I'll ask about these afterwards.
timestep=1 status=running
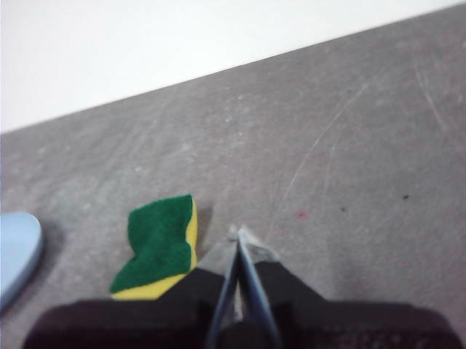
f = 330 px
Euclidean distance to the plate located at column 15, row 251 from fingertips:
0.367 m
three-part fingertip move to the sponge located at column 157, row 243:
Left: 0.069 m, down: 0.086 m and forward: 0.127 m
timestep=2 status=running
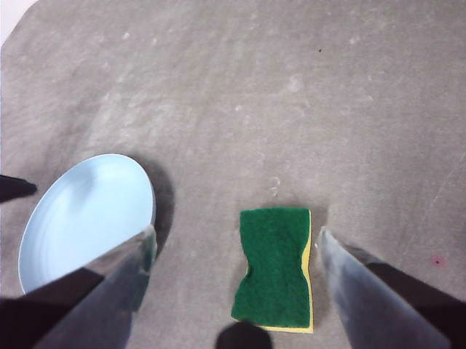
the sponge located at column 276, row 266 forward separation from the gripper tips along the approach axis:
0.119 m
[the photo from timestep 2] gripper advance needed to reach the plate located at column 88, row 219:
0.266 m
